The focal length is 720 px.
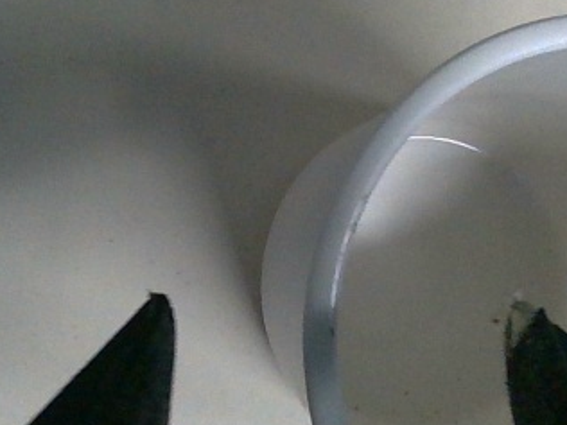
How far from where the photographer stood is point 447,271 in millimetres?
192

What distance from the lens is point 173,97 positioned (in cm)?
18.8

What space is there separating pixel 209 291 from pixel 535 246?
0.088 metres

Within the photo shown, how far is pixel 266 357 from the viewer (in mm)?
186

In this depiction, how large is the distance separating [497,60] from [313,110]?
0.299 ft

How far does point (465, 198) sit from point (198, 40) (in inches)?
3.30

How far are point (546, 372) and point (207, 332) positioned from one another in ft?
0.361

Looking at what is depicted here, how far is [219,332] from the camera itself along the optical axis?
0.608 feet

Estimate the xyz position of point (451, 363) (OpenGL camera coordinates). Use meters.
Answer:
(0.043, -0.039, -0.189)

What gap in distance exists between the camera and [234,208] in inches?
7.41

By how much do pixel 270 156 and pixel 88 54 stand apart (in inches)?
2.17

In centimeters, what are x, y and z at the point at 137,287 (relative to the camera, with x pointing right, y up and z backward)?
(-3.7, -1.9, -18.3)

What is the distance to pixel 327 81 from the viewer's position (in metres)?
0.194

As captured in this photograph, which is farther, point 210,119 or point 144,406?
point 210,119

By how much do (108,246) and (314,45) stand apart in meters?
0.077

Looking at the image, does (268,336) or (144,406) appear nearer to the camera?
(144,406)

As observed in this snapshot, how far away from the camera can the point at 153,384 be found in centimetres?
8.8

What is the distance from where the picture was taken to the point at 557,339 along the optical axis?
91 millimetres

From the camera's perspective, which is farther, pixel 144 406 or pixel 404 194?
pixel 404 194

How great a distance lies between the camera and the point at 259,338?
0.187 meters

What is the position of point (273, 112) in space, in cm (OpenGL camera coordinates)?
(-0.3, 2.7, -19.1)
